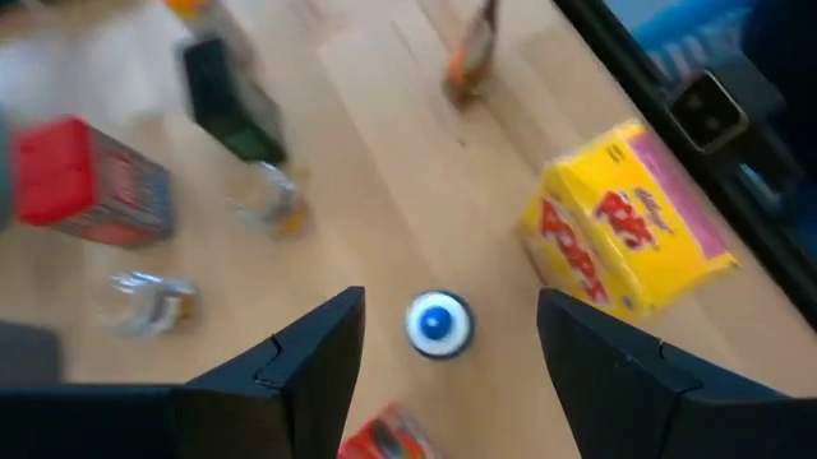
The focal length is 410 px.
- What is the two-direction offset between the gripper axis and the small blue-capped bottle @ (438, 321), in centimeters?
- Shift 0.1 centimeters right and 4.3 centimeters down.
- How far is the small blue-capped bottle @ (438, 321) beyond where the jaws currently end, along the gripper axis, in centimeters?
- Still 6.0 centimeters.
